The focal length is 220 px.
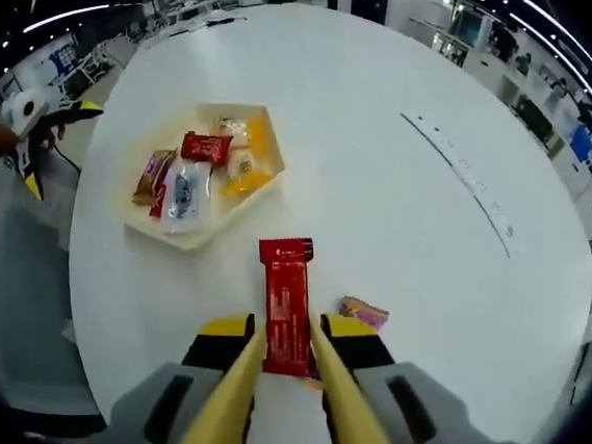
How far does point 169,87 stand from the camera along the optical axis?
364 millimetres

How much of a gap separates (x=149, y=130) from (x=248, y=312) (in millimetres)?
339

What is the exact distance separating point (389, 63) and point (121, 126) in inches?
25.16

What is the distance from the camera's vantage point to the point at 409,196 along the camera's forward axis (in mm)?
230

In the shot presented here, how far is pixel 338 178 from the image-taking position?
0.240 m

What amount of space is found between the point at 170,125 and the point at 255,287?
0.252m

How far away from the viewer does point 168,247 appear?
0.203m

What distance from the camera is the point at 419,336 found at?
0.533 feet

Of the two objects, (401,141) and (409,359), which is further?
(401,141)

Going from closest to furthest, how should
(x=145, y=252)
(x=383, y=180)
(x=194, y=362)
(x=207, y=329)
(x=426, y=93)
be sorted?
1. (x=194, y=362)
2. (x=207, y=329)
3. (x=145, y=252)
4. (x=383, y=180)
5. (x=426, y=93)

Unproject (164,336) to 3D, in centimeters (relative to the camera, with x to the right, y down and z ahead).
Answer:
(-12.5, 11.1, 16.2)

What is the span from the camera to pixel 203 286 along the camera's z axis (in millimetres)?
186

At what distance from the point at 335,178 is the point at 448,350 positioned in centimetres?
22.8

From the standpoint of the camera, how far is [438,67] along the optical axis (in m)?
0.454

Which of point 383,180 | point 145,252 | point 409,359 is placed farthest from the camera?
point 383,180

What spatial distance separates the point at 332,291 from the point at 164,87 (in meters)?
0.530

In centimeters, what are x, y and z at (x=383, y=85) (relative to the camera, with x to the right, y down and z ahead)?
(17.4, -26.7, 34.6)

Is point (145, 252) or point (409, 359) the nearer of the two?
point (409, 359)

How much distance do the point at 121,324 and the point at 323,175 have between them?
28.5 centimetres

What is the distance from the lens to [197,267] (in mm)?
194

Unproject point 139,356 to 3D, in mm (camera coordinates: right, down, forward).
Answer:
(-157, 138, 149)

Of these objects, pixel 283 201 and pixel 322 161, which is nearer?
pixel 283 201

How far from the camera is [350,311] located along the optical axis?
165 mm
